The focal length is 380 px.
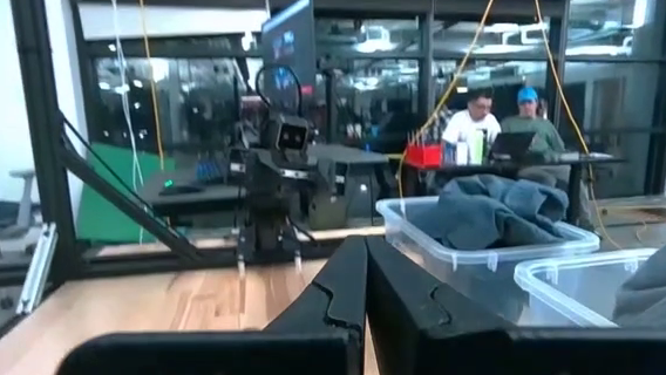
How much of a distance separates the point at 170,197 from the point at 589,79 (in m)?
4.90

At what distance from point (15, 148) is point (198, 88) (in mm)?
1532

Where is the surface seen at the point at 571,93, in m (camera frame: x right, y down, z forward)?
(2.753, -1.090, 4.323)

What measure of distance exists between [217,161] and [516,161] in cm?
201.9

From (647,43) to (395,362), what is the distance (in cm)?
589.2

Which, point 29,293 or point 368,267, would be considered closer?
point 368,267

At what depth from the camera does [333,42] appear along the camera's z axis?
3887 mm

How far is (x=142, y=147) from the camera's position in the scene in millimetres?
3568

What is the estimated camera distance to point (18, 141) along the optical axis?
3.01 meters

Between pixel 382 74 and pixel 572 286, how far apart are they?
389.8 centimetres

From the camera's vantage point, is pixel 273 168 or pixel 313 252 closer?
pixel 273 168

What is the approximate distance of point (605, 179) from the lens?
4517 mm

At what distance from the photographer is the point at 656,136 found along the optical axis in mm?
4545

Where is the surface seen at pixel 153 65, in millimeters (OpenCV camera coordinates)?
(-1676, -1141, 3496)

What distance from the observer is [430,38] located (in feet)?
13.06

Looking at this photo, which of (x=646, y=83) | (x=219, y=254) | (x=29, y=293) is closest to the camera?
(x=29, y=293)

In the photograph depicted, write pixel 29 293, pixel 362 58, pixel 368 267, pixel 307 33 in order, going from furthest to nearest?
pixel 362 58, pixel 307 33, pixel 29 293, pixel 368 267

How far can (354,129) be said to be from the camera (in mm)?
4069

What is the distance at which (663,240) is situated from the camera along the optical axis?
3097 mm

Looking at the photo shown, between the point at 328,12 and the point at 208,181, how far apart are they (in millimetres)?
3128

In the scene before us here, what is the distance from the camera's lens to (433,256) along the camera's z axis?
412 millimetres

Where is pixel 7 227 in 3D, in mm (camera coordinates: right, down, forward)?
(-2359, 293, 2718)

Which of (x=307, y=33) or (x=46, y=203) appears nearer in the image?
(x=46, y=203)
